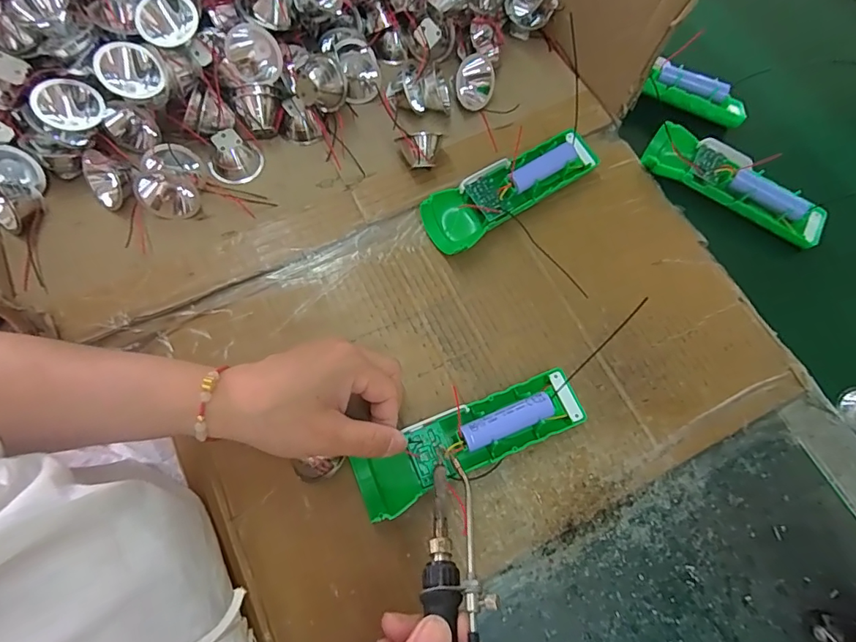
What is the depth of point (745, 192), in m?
0.409
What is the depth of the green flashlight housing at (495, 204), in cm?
40.7
